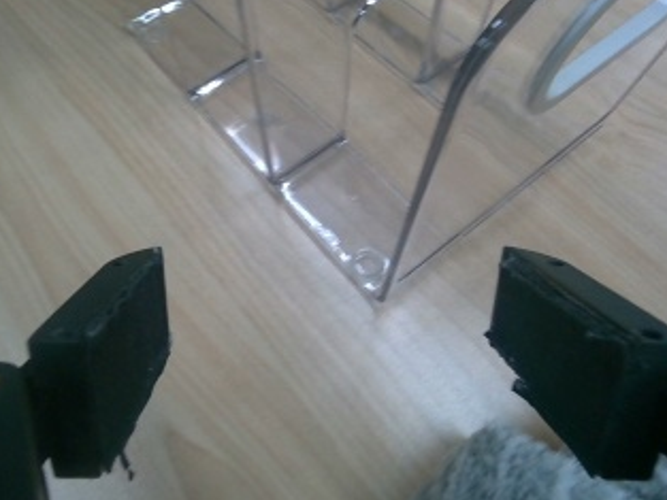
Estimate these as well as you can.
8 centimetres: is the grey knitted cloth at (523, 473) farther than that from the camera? Yes.
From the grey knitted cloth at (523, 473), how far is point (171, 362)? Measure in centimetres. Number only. 13.8
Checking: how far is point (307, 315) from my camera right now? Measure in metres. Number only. 0.206
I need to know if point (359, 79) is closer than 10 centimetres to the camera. No.
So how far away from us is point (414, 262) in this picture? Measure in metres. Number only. 0.217
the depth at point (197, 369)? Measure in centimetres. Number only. 19.5
